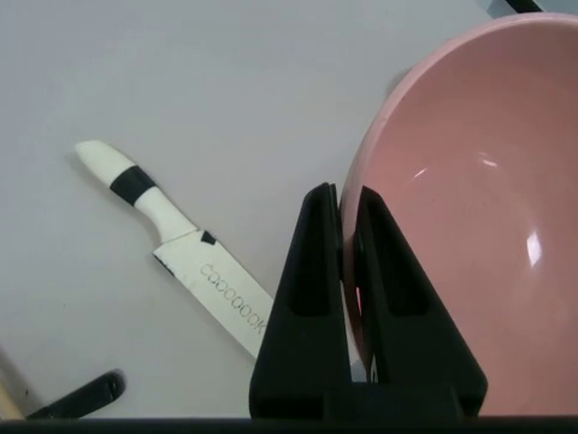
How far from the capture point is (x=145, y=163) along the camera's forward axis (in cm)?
36.5

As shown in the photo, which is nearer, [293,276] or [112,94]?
[293,276]

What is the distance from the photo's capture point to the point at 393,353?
0.07 metres

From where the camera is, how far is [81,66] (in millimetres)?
401

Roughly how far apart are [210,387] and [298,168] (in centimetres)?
21.0

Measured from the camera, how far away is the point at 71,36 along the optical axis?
0.42 metres

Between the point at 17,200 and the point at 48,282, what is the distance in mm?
77

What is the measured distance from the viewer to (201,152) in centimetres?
38.0

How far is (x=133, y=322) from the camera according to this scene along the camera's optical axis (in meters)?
0.30

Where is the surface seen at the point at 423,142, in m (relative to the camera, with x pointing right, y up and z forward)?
(0.050, 0.027, 0.143)

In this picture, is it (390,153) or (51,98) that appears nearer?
(390,153)

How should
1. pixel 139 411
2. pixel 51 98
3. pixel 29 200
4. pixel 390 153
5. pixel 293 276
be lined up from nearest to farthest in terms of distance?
pixel 293 276, pixel 390 153, pixel 139 411, pixel 29 200, pixel 51 98

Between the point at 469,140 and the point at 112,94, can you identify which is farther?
the point at 112,94

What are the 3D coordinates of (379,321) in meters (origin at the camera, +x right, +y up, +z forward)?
(0.017, -0.020, 0.074)

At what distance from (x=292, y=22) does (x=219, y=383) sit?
0.41m

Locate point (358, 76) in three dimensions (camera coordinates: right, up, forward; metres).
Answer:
(0.083, 0.166, 0.468)

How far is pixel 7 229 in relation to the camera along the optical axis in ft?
1.05

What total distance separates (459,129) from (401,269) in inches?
3.16

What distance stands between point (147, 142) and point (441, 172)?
0.30 meters

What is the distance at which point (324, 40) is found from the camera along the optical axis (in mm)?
485

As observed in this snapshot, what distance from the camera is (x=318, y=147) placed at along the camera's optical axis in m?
0.41

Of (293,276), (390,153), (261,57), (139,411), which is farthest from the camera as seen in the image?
(261,57)

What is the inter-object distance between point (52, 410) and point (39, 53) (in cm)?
32.6
